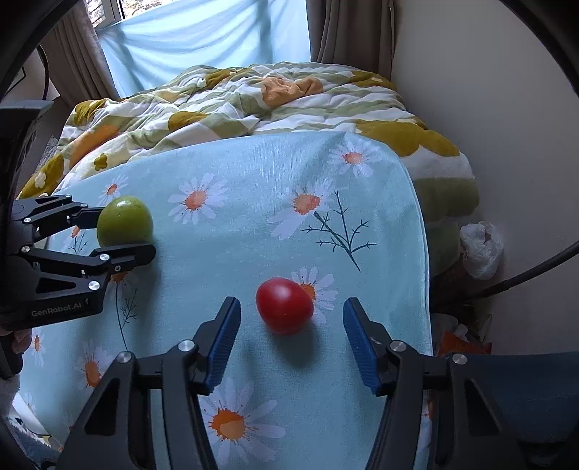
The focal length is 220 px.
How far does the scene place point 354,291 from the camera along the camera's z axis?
0.14m

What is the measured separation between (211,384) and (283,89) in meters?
0.78

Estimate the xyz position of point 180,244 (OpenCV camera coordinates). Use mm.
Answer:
(-89, -2, 165)

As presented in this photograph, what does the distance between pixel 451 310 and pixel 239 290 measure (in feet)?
2.08

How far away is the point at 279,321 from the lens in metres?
0.12

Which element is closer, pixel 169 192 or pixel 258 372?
pixel 258 372

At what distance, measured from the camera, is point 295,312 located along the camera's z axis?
114 millimetres

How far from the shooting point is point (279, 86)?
60.5cm

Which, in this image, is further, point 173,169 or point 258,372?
point 173,169

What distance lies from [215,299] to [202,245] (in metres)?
0.05

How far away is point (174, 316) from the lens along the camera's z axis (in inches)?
5.42

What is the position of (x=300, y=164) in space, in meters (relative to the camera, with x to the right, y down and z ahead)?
(0.010, -0.077, 0.198)

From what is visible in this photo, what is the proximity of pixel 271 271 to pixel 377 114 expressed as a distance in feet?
1.85

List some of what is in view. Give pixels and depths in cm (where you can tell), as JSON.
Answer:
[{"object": "red fruit", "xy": [284, 306], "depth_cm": 11.6}, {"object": "green fruit", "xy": [125, 220], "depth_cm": 12.9}, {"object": "pale blue curtain", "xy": [203, 39]}, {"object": "rumpled quilt", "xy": [253, 97], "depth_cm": 55.0}, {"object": "cloth", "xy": [253, 216], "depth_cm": 17.3}]

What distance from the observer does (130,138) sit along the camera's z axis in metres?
0.53

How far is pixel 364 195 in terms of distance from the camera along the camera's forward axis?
17.6 cm

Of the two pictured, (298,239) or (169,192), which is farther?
(169,192)

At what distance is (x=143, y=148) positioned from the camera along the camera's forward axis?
1.819 ft
